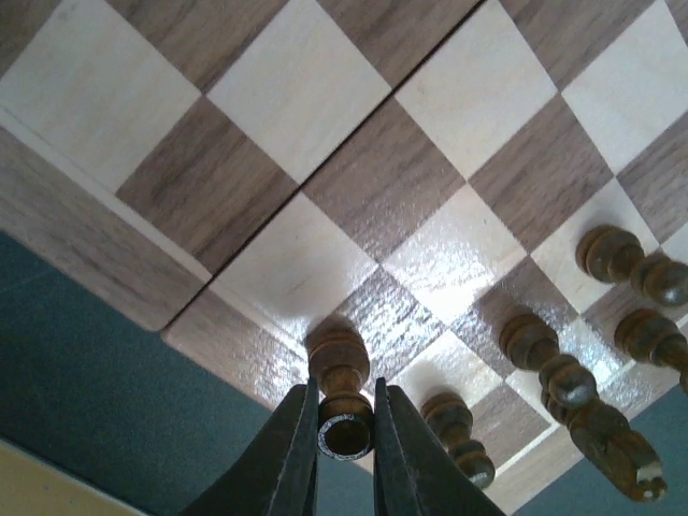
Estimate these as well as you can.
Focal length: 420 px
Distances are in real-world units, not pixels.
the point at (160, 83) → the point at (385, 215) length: 5.8 centimetres
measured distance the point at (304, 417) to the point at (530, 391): 9.4 centimetres
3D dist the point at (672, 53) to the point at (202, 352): 14.1 centimetres
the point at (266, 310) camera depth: 11.1 centimetres
